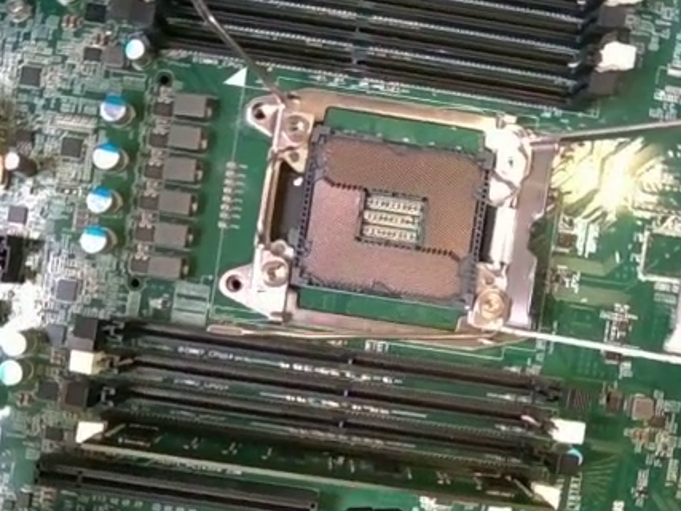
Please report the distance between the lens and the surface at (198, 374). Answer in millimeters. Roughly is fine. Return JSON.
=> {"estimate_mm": 199}
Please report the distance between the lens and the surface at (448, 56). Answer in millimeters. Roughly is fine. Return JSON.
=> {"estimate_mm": 209}
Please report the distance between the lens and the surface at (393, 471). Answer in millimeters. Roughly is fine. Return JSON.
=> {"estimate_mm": 184}
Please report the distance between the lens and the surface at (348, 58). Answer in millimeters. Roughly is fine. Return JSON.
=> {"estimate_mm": 206}
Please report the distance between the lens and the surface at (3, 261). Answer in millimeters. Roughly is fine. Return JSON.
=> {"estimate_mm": 195}
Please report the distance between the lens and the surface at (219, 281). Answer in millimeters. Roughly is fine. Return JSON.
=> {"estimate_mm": 204}
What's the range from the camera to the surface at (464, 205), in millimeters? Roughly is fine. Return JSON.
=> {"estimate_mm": 206}
